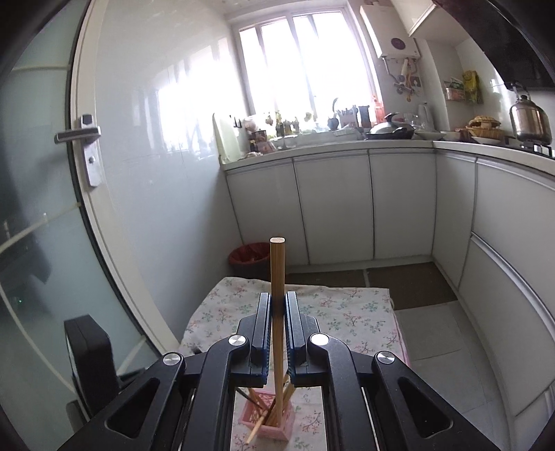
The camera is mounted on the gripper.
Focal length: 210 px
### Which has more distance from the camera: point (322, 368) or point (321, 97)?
point (321, 97)

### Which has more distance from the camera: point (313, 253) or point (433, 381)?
point (313, 253)

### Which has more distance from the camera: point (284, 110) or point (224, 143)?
point (284, 110)

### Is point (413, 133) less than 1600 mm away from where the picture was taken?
Yes.

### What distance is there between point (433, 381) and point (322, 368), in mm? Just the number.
844

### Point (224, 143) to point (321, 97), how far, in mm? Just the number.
889

